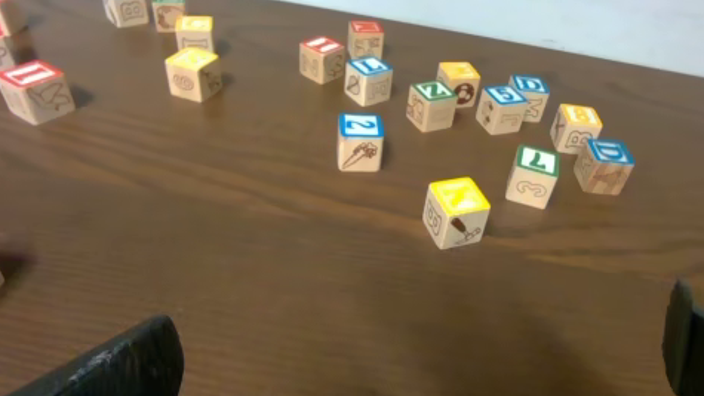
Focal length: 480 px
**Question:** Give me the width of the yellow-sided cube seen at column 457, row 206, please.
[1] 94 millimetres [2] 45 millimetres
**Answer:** 2

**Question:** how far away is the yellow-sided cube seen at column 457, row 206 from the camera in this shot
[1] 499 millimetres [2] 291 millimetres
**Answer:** 2

